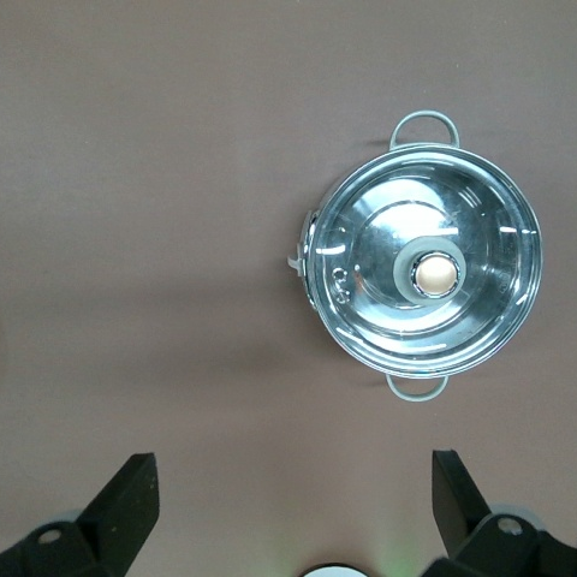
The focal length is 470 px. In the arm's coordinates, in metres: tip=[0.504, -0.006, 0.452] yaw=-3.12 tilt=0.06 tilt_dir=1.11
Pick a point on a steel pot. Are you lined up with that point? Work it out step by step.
Steel pot: pixel (422, 275)
Where the gripper would land: (321, 292)
Offset right in the picture ~ 0.096 m
Offset up in the picture ~ 0.027 m
Picture right, in the arm's axes = (cos(yaw), sin(yaw)) = (cos(-3.12), sin(-3.12)) = (-1.000, -0.022)
Picture up, in the arm's axes = (-sin(yaw), cos(yaw)) = (0.022, -1.000)
Move = offset right * picture right + offset up * picture up = 0.096 * (-1.000, -0.022) + 0.027 * (0.022, -1.000) = (-0.095, -0.029) m
Target = tip + move = (0.504, -0.006) + (-0.095, -0.029) = (0.409, -0.035) m
Length of the move = sqrt((-0.095)**2 + (-0.029)**2) = 0.099 m
Lined up (within 0.02 m)? 0.099 >= 0.02, so no
